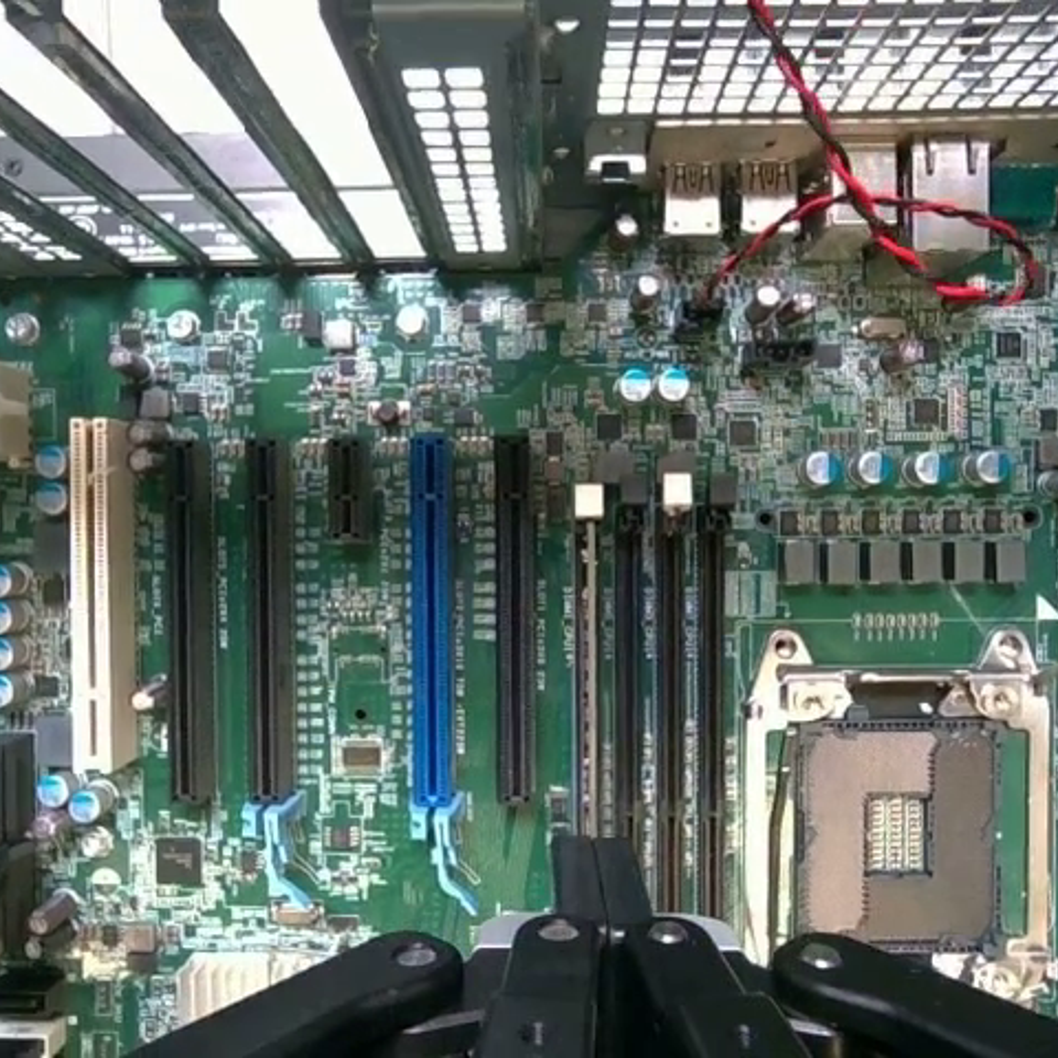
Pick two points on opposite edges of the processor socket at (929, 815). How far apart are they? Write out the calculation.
True size ≈ 7.7 cm
Opposite edges: (746, 815), (1050, 815)
Size in pixels = 1050 - 746 = 304 px
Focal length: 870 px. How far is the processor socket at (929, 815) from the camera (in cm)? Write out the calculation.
Depth = focal length × true size / size in pixels = 870 × 7.7 / 304 = 22.0 cm
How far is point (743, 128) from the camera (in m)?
0.18
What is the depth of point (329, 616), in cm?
22.1
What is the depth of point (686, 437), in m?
0.22
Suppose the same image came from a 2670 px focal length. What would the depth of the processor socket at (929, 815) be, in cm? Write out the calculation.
Depth = focal length × true size / size in pixels = 2670 × 7.7 / 304 = 67.6 cm
